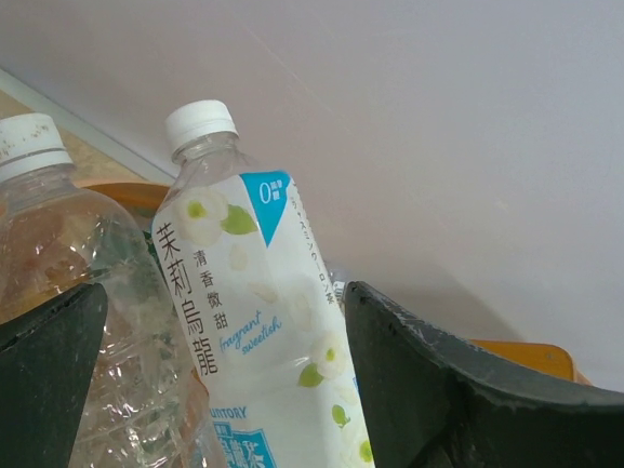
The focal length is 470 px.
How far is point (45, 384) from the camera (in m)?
0.102
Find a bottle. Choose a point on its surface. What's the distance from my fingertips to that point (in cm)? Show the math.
Where the fingertips would meet: at (223, 289), depth ≈ 14.8 cm
Bottle: at (238, 252), depth ≈ 16.7 cm
Forward = object depth − fingertip depth = 16.7 − 14.8 = 1.9 cm
Right of the fingertips ≈ 0.4 cm
Down from the fingertips ≈ -1.0 cm
Distance = √(forward² + right² + down²) = √(1.9² + 0.4² + (-1.0)²) = 2.2 cm
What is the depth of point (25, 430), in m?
0.092
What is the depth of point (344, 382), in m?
0.169
